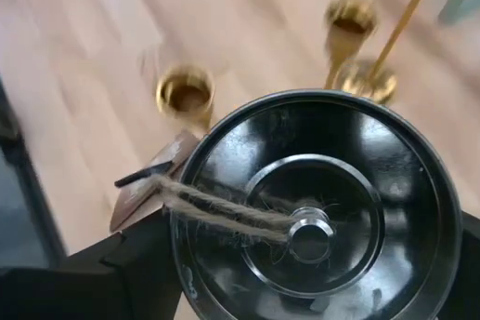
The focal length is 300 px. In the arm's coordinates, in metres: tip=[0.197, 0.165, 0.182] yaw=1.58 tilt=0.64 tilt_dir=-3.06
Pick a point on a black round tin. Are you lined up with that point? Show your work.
Black round tin: at (317, 213)
Going straight down, the gripper lands at: (297, 207)
Error right in the image: about 0.005 m
Error up in the image: about -0.005 m
Image right, in the arm's axes = (cos(yaw), sin(yaw)) = (cos(1.58), sin(1.58)) = (-0.009, 1.000)
Image up, in the arm's axes = (-sin(yaw), cos(yaw)) = (-1.000, -0.009)
Move = error right * image right + error up * image up = 0.005 * (-0.009, 1.000) + (-0.005) * (-1.000, -0.009) = (0.005, 0.005) m
New position = tip + move = (0.197, 0.165) + (0.005, 0.005) = (0.202, 0.170) m
Length of the move = sqrt(0.005^2 + 0.005^2) = 0.007 m
Lined up (within 0.02 m)? 0.007 < 0.02, so yes
